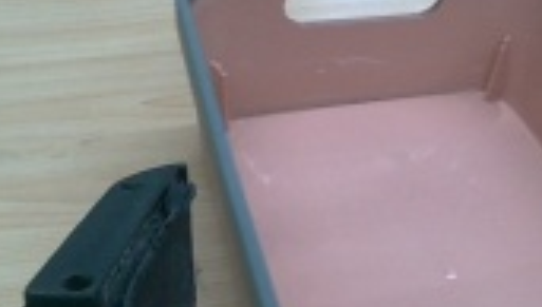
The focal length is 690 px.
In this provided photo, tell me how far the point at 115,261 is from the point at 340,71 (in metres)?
0.294

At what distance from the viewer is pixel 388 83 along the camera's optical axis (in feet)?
1.212

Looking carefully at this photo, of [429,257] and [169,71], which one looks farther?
[169,71]

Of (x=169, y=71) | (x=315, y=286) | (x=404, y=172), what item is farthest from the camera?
(x=169, y=71)

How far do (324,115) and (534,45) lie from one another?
0.114 m

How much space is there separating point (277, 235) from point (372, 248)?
0.138 ft

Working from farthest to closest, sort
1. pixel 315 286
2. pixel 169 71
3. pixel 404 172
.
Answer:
pixel 169 71 > pixel 404 172 > pixel 315 286

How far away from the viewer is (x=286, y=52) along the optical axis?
1.130 ft

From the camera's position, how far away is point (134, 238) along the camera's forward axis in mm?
80

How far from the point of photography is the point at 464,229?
1.017ft

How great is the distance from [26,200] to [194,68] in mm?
121

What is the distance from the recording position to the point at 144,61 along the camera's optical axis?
400mm

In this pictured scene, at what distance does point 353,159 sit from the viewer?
34.1cm

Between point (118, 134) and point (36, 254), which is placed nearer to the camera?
point (36, 254)

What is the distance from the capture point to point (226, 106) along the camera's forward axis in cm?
35.1

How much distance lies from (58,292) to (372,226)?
0.251 meters

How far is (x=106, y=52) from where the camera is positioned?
40.5cm

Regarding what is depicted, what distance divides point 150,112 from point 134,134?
1.9cm

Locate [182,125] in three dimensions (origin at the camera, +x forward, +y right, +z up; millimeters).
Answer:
(360, -45, 14)

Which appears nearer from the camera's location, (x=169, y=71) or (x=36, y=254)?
(x=36, y=254)

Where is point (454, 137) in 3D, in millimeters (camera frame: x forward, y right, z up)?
(356, 97, 8)

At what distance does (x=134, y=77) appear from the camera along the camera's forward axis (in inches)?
15.32

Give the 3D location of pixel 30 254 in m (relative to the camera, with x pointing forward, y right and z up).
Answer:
(0.293, -0.100, -0.043)
